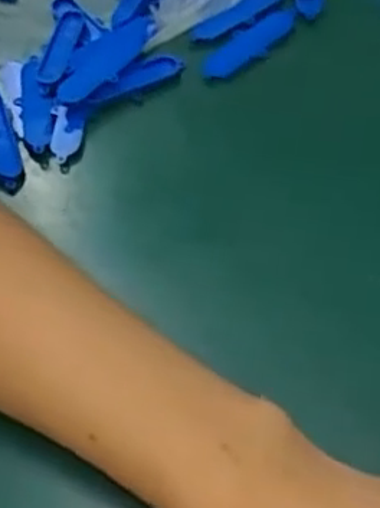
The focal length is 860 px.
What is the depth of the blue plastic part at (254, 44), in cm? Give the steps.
Edge pixels: (202, 73), (294, 16)
Physical size ≈ 5.5 cm
Size in pixels = √((294 - 202)² + (73 - 16)²) = 108 px
Depth = focal length · physical size / size in pixels = 860 · 5.5 / 108 = 43.8 cm
